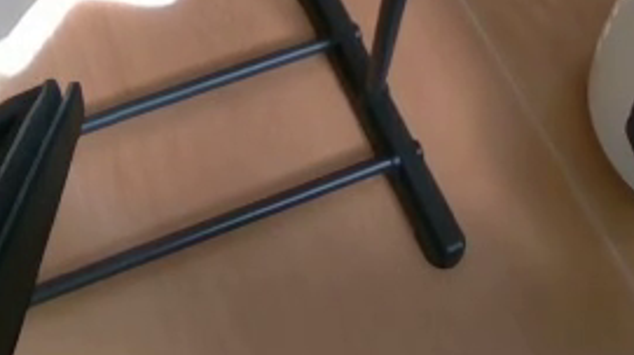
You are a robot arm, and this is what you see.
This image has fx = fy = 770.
Operator: is the spot at pixel (122,45) further away than 200 cm from cam
Return a boolean.
Robot: False
Operator: Estimate how far from the lens the spot at pixel (494,239) is. Measure in cm. Roughly is fine.
Robot: 84
Operator: The spot at pixel (288,61): how much farther than the spot at pixel (94,339)? Measure in cm. Roughly is fine.
Robot: 13
Operator: Find the distance between the spot at pixel (230,248) and the camera. Measure in cm. Roughly is fine.
Robot: 82
Operator: Let me know the depth of the spot at pixel (508,47). Measure in cm. Roughly is fine.
Robot: 94
Operator: Checking: how far is the spot at pixel (419,253) from my camera right now? Measure in cm. Roughly is fine.
Robot: 83
Operator: how far is the spot at pixel (288,61) from the spot at pixel (122,45) in real life
Measure in cm. Roughly is fine.
Robot: 20
